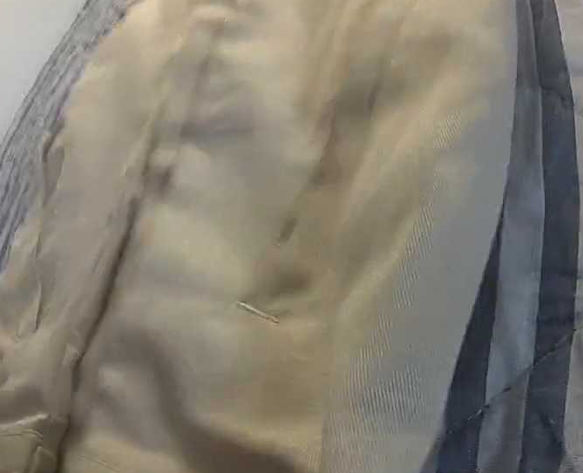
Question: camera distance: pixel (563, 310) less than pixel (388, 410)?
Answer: No.

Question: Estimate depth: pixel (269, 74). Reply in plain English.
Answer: It's 23 centimetres away.

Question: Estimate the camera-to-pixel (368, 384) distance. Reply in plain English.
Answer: Depth: 10 centimetres.

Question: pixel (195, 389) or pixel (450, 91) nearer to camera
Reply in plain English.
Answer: That would be pixel (450, 91).

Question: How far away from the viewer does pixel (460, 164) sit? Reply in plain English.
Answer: Somewhere near 12 centimetres.

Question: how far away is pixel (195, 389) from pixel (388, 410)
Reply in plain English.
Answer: Best guess: 9 centimetres.

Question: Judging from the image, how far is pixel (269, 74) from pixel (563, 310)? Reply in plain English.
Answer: That's roughly 15 centimetres.

